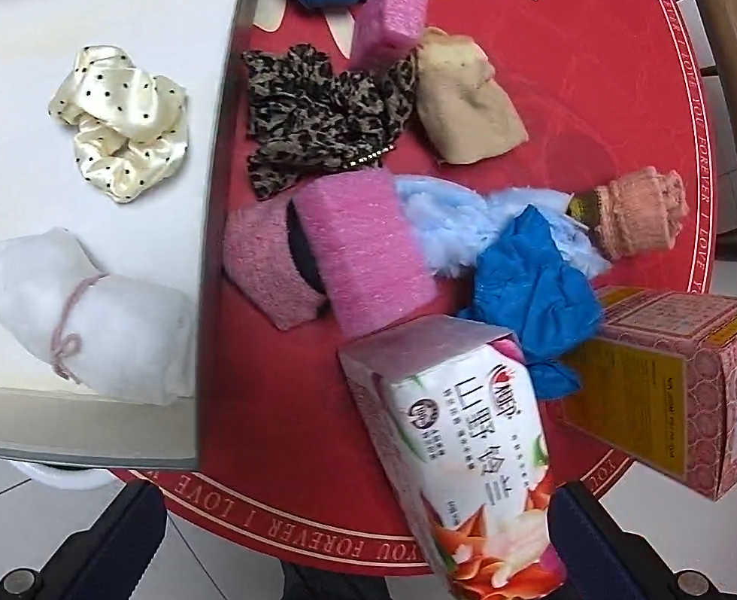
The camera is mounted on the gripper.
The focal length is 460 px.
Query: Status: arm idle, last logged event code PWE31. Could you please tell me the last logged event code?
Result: It is PWE31.
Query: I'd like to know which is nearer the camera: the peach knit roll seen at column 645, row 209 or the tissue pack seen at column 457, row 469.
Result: The tissue pack
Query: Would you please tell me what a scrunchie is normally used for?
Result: A scrunchie is normally used to tie back hair.
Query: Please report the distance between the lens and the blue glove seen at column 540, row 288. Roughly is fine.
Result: Approximately 9 in
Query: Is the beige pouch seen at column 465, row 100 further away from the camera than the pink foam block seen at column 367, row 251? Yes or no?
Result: Yes
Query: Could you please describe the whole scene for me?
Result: A round red table with lettering around its rim holds a mix of soft items, including pink blocks, a leopard-print scrunchie, a crumpled blue cloth and a fluffy light blue piece. Two printed boxes stand near the front and right, and a white tray on the left holds a dotted scrunchie and a white bundle tied with a pink string. Two dark gripper fingers show at the bottom corners.
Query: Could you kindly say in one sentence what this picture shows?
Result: The picture shows assorted fabric items, pink blocks and printed boxes on a red table beside a white tray.
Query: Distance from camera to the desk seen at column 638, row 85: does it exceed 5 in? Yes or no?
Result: Yes
